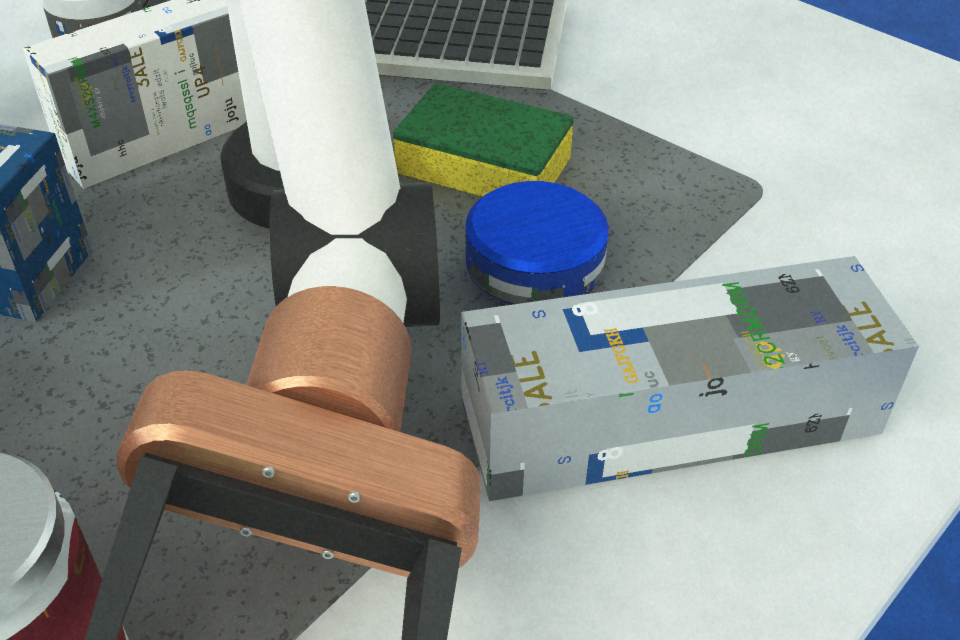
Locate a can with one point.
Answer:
[535,242]

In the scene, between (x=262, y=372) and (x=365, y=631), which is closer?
(x=262, y=372)

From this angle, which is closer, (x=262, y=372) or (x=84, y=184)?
(x=262, y=372)

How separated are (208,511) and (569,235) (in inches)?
11.43

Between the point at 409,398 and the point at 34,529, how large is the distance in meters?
0.25

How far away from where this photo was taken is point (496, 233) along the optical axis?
62.4cm

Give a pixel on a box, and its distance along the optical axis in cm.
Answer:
(679, 374), 50.0 cm

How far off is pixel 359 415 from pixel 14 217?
0.26m

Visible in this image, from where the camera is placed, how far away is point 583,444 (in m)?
0.51

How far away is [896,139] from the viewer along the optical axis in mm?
761

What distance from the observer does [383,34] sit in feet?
2.70

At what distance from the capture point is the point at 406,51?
0.81 m

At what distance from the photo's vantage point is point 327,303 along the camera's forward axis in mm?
470

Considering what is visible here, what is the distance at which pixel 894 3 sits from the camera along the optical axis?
7.649 ft

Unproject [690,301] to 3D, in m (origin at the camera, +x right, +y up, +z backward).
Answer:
(0.105, 0.009, -0.536)

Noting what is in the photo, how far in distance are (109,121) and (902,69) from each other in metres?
0.59

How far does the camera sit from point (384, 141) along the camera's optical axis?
523 mm

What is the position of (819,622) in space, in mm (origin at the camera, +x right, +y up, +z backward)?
(154, -137, -486)

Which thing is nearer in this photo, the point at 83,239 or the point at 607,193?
the point at 83,239
